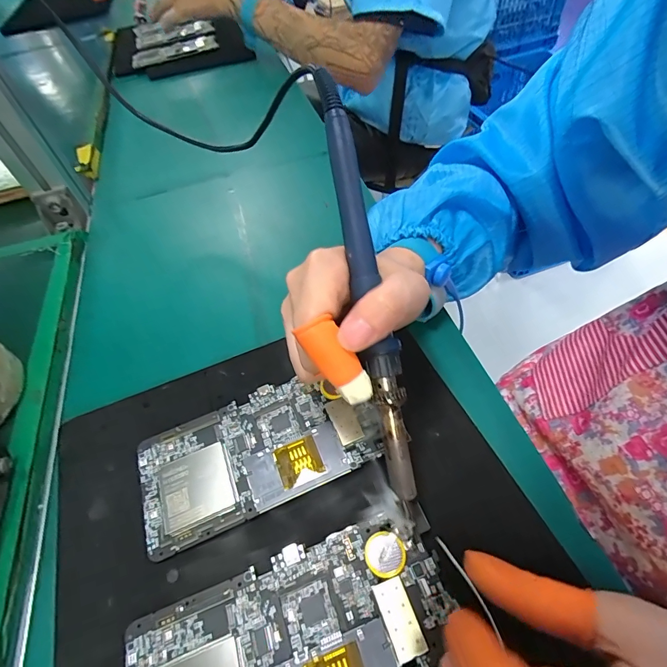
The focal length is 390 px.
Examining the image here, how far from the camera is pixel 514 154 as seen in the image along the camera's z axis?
1.021 feet

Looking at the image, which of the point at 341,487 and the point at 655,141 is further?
the point at 655,141

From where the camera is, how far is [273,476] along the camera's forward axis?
0.721ft

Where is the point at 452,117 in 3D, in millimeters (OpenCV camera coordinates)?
(243, -444, 790)

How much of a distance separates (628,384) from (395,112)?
0.709 metres

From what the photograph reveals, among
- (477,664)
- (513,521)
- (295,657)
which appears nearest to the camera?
(477,664)

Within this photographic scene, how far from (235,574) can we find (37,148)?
1.388ft

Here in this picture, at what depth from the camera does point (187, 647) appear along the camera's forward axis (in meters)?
0.180

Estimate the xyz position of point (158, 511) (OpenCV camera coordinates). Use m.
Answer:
(-0.099, 0.101, 0.218)

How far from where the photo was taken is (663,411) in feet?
0.825

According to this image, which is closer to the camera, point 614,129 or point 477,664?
point 477,664

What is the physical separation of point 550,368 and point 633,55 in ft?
0.770

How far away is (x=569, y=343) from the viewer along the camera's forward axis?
1.176 ft

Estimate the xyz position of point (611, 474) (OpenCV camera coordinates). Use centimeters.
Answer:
(19.1, 9.7, 26.5)

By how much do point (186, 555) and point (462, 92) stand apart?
89.0 cm

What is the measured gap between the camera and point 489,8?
26.65 inches

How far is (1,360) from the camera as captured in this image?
264 mm

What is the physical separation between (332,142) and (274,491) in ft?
0.627

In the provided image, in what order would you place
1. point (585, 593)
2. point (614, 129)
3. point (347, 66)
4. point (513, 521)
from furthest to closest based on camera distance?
point (347, 66), point (614, 129), point (513, 521), point (585, 593)

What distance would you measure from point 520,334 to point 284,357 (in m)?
0.935

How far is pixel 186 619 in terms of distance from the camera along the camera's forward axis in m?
0.186

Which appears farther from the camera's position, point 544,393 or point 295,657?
point 544,393

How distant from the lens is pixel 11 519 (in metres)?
0.222
